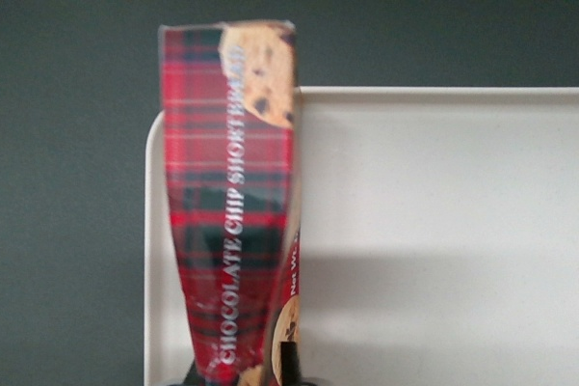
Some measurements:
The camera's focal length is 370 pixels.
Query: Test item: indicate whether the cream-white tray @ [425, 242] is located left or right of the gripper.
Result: Right
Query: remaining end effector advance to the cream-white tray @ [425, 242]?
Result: Roughly 2.5 centimeters
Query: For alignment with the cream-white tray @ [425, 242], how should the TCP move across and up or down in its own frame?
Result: 8.6 centimeters right, 4.6 centimeters up
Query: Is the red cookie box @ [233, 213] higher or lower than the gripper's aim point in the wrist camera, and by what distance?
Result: 7.0 centimeters up
